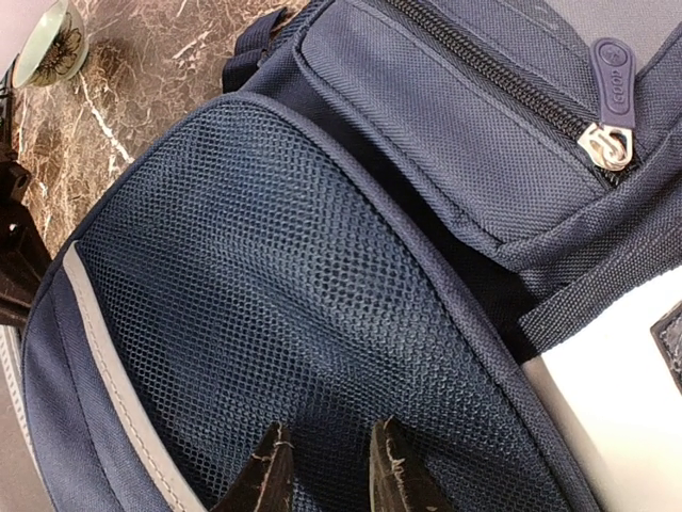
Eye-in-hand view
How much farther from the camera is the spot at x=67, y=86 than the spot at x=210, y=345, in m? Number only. 0.227
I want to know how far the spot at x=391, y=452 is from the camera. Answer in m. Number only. 0.076
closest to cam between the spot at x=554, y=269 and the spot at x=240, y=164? spot at x=554, y=269
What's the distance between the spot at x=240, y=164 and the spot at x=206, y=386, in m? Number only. 0.068
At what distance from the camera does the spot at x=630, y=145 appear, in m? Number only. 0.072
